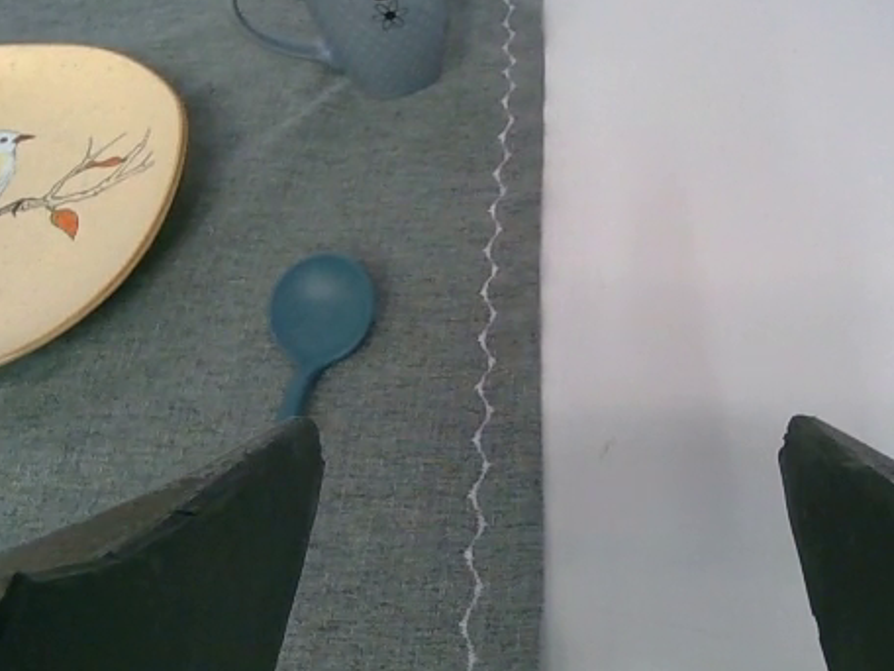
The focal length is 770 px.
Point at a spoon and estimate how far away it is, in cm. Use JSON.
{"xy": [324, 297], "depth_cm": 29.6}
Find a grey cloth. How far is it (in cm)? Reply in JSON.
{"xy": [302, 167], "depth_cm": 34.8}
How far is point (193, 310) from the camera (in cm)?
30.5
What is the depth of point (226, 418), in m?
0.28
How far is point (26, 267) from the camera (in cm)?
30.8
